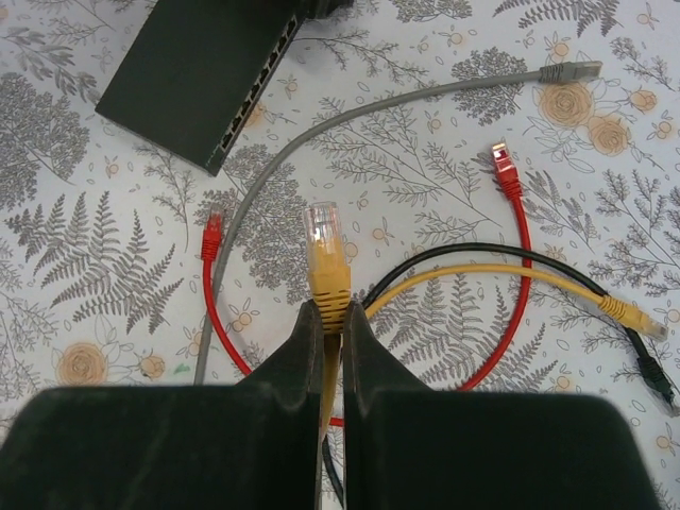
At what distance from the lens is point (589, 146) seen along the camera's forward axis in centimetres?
31.4

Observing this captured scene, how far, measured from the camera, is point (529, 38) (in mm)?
324

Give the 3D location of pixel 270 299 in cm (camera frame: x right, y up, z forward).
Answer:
(-5.3, -3.0, 31.8)

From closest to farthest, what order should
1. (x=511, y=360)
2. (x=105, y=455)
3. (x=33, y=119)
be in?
(x=105, y=455)
(x=511, y=360)
(x=33, y=119)

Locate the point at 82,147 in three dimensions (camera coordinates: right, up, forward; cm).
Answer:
(-21.2, 9.2, 33.9)

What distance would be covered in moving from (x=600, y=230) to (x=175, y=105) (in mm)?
331

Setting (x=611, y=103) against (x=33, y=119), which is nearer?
(x=611, y=103)

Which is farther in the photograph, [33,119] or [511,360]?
[33,119]

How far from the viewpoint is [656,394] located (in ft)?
0.97

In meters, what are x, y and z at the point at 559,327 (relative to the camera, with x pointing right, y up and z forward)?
(0.160, -0.050, 0.304)

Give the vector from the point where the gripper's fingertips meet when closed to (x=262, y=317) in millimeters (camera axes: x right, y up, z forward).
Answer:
(-57, -25, 168)

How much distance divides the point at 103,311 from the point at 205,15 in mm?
243

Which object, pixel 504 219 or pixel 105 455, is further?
pixel 504 219

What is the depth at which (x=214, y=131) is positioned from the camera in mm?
310

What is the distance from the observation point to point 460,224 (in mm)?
315

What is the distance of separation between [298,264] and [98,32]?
26.1cm

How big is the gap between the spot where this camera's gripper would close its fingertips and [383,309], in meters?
0.17

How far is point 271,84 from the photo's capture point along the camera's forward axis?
334 millimetres

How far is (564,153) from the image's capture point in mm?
315

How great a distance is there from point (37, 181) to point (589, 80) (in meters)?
0.45

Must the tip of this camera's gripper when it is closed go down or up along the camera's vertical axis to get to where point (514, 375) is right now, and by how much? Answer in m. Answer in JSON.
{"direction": "down", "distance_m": 0.065}

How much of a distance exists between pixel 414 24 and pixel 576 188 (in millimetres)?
180

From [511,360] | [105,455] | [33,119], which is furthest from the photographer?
[33,119]

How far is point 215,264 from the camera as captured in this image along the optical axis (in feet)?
1.05

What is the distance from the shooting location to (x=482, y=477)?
3.0 centimetres

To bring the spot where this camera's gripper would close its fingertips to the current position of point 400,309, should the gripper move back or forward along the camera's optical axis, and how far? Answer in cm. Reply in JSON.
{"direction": "forward", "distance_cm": 16.3}

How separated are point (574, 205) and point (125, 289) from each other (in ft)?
1.15
